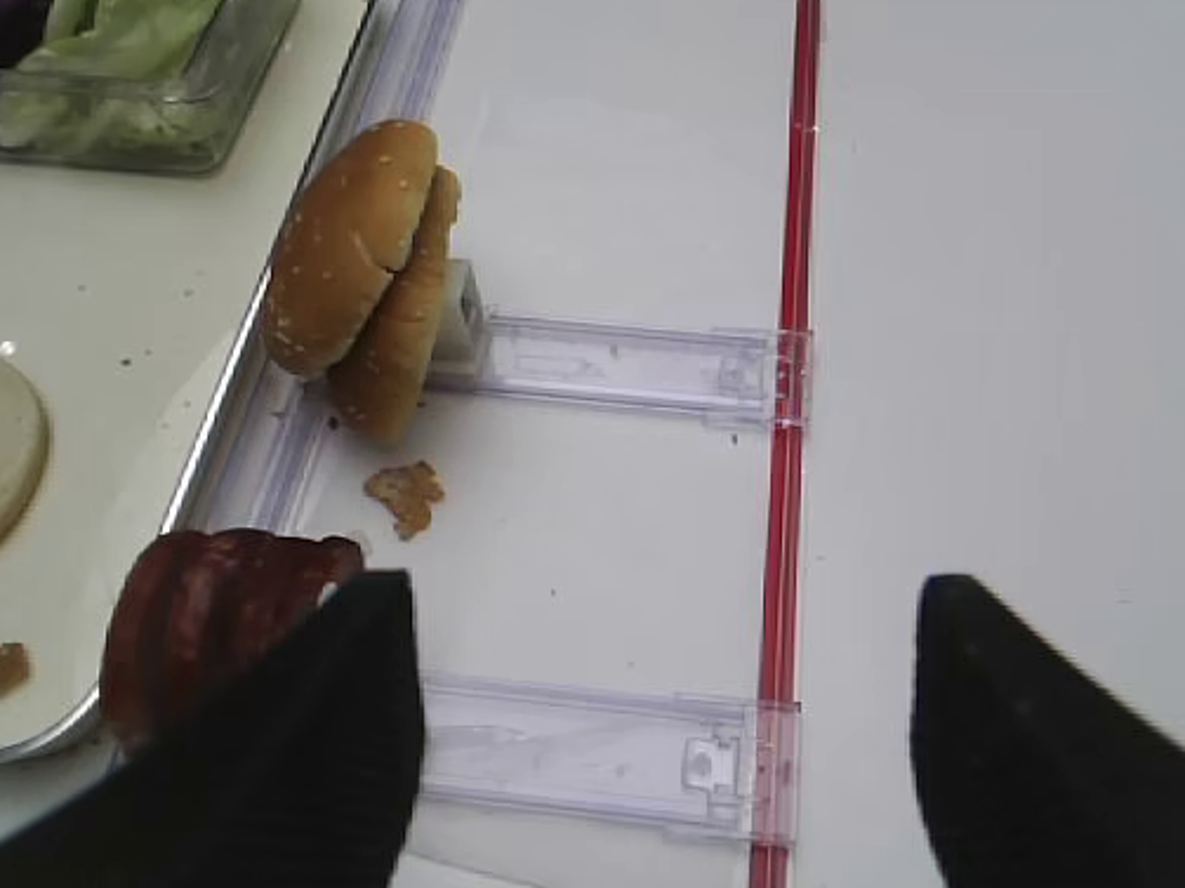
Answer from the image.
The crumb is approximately 20 mm in width.
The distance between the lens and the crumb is 373 mm.
